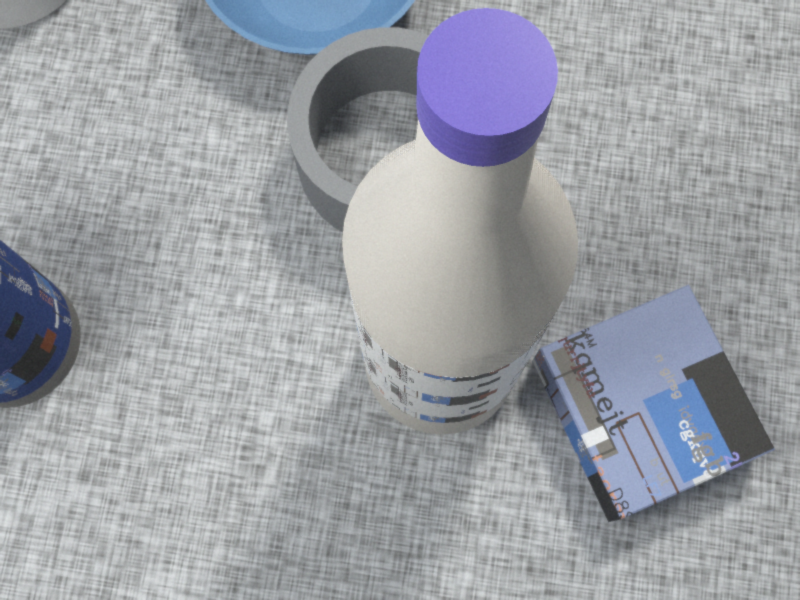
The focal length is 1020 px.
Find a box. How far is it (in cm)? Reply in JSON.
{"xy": [650, 403], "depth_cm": 47.1}
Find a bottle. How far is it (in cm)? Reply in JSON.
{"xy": [462, 230], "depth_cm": 27.2}
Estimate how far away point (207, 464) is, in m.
0.50
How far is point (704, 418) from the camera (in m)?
0.47
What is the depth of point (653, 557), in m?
0.48
